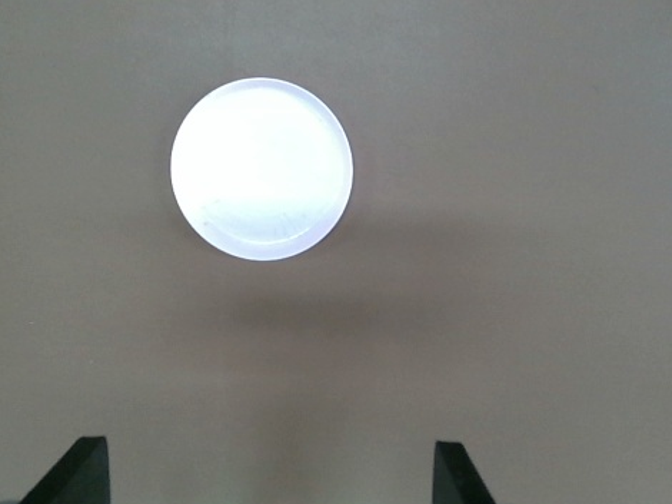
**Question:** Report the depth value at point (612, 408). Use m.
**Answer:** Looks like 0.666 m.

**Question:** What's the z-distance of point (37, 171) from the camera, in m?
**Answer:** Its depth is about 0.565 m.

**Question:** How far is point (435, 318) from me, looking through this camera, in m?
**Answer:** Approximately 0.627 m.

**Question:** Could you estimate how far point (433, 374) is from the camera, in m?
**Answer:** It's roughly 0.644 m from the lens.

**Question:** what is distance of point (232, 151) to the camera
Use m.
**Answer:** Somewhere near 0.563 m.

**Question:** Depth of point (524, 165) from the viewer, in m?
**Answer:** It's about 0.588 m away.

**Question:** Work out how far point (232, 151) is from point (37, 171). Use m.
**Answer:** Close to 0.207 m.

